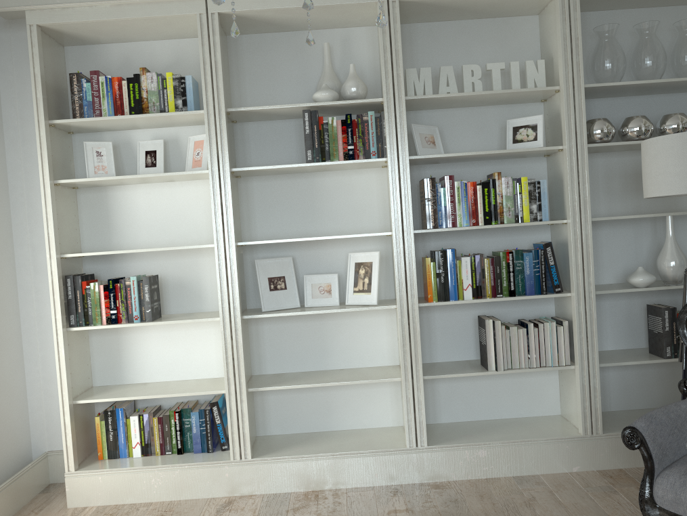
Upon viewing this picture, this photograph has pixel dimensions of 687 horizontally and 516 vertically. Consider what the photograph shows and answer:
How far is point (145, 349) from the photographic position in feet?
12.0

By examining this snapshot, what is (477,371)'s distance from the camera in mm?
3380

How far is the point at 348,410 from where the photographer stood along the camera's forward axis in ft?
12.1

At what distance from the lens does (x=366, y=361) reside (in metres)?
3.67

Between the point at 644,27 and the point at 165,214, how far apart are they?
9.84ft

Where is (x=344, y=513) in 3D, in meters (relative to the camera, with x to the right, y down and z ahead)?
(0.01, 1.28, 3.01)

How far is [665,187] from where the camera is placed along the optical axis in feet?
8.83

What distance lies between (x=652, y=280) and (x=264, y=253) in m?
2.22

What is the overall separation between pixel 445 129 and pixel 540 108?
1.94 ft

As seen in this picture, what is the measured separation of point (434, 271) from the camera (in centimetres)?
336

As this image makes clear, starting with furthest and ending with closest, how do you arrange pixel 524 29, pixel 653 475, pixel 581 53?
pixel 524 29 → pixel 581 53 → pixel 653 475

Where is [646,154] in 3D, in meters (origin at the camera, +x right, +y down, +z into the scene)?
(1.41, -0.48, 2.79)

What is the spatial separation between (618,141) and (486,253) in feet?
3.44

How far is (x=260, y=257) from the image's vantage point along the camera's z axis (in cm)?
365

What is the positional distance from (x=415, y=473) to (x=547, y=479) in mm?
712

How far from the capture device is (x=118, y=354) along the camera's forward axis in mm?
3658

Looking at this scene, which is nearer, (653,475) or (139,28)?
(653,475)

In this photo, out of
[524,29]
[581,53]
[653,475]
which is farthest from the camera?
[524,29]

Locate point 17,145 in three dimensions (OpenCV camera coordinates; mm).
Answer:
(-1957, -672, 3599)

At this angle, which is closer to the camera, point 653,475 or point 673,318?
point 653,475

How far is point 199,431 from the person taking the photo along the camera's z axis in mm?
3447

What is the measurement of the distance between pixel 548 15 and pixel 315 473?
2.90 metres

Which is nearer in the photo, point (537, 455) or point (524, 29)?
point (537, 455)
